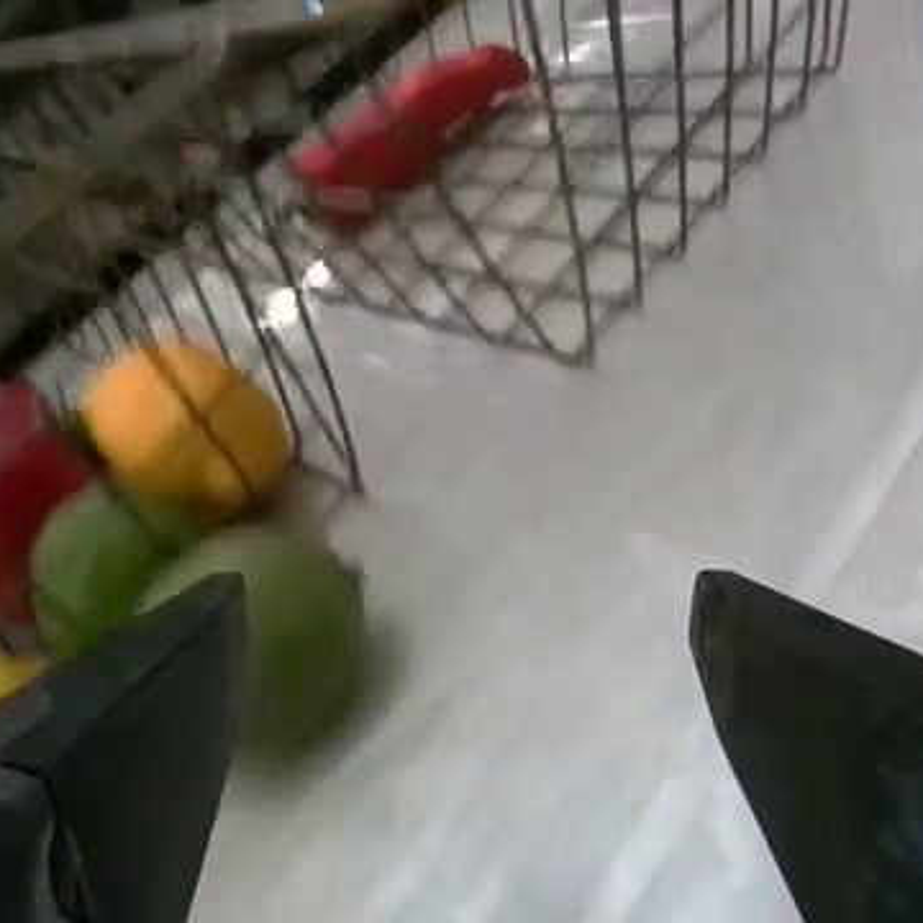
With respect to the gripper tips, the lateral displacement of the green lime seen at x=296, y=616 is 0.03 meters left.
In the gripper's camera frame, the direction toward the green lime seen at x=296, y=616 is down.
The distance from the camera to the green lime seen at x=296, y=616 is 0.18 meters.
